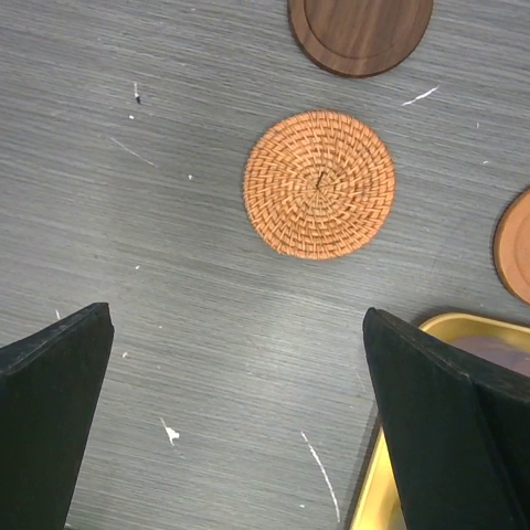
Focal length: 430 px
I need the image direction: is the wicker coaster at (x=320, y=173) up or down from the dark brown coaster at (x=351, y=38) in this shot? Down
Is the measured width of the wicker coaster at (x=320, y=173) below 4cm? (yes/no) No
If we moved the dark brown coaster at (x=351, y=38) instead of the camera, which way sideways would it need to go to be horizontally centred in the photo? Left
